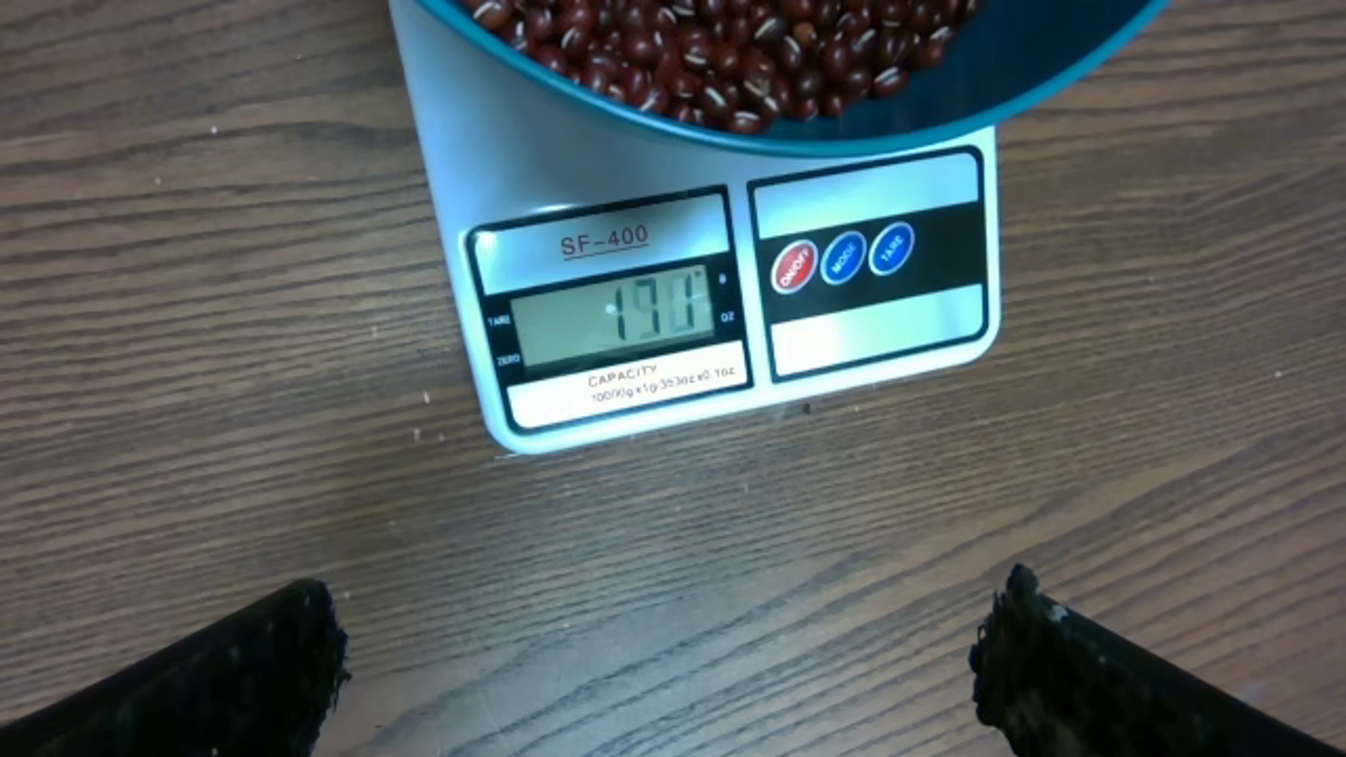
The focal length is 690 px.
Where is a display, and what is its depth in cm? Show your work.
Position in the image: (638, 312)
Edge pixels: (518, 333), (708, 299)
Size in pixels = sqrt((708 - 518)**2 + (333 - 299)**2) = 193 px
Real size ~ 5.2 cm
Depth = focal length * real size / size in pixels = 690 * 5.2 / 193 = 18.6 cm
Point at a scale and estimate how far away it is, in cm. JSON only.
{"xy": [699, 282], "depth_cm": 18.5}
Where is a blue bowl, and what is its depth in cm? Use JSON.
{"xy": [1035, 43], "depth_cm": 11.9}
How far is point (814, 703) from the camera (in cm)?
22.7
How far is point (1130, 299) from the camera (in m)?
0.23
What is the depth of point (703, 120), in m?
0.14
